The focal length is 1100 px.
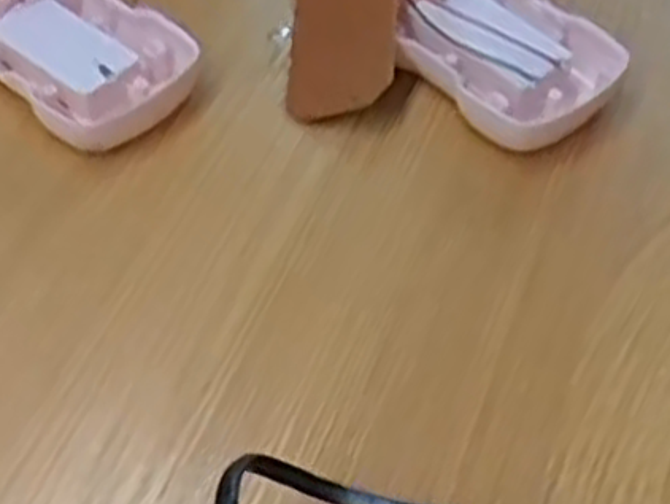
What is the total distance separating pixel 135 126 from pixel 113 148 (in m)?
0.011

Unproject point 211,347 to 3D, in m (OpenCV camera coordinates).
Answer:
(-0.034, 0.026, 0.302)

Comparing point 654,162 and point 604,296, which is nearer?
point 604,296

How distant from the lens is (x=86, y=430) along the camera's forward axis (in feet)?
0.926

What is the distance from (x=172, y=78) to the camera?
1.217 feet

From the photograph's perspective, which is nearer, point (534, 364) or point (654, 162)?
point (534, 364)

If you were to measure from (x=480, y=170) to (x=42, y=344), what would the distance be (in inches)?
5.76

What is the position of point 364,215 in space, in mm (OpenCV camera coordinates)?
(9, -11, 336)

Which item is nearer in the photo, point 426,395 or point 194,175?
point 426,395

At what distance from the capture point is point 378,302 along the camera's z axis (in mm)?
314

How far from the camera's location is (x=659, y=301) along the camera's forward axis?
12.39 inches

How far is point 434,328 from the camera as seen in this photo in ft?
1.011

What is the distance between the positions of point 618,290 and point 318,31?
13.3cm

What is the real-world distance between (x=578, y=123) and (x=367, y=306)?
0.319ft

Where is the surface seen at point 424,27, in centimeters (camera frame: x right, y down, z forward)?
(2.9, -7.2, 36.5)

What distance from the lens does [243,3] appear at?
39.9 centimetres

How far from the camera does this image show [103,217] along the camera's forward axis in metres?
0.330

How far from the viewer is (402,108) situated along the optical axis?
367 millimetres

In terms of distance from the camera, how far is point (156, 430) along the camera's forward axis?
0.284 m

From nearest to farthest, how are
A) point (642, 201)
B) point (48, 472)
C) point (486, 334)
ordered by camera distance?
1. point (48, 472)
2. point (486, 334)
3. point (642, 201)

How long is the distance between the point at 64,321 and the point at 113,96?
0.086m

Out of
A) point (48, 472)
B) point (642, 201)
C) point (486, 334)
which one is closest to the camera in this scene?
point (48, 472)

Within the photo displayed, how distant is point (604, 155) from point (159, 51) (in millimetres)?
148
